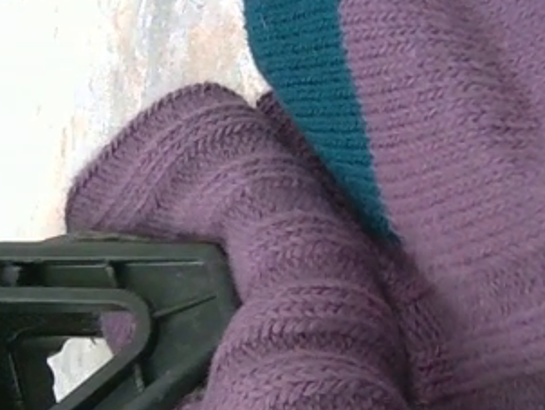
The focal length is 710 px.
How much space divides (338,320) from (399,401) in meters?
0.01

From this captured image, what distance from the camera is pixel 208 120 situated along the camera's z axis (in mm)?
119

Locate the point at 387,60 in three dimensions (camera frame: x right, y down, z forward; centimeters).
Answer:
(1.6, -1.9, 9.7)

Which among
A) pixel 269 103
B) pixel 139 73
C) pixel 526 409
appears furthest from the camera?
pixel 139 73

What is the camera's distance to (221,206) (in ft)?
0.37

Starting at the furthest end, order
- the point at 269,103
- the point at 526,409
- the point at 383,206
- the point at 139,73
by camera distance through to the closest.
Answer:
the point at 139,73
the point at 269,103
the point at 383,206
the point at 526,409

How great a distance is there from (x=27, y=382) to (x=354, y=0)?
0.09m

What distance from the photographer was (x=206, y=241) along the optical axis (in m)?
0.11

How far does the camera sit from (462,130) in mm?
89

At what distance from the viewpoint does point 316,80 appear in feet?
0.35

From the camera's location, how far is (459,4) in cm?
9.5

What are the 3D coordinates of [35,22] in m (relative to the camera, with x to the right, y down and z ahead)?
(-0.121, -0.093, 0.390)

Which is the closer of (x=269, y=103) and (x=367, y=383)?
(x=367, y=383)

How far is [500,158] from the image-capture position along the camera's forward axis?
86mm

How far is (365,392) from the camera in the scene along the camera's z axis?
0.08m

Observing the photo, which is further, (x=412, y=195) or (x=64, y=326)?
(x=64, y=326)

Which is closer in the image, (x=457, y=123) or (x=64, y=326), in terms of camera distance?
(x=457, y=123)

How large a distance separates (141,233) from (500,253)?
6.5 centimetres

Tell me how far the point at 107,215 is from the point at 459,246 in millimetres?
66

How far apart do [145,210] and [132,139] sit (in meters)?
0.01

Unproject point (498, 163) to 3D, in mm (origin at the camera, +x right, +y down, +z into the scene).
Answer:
(28, -5, 86)

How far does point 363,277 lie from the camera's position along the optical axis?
9.6cm
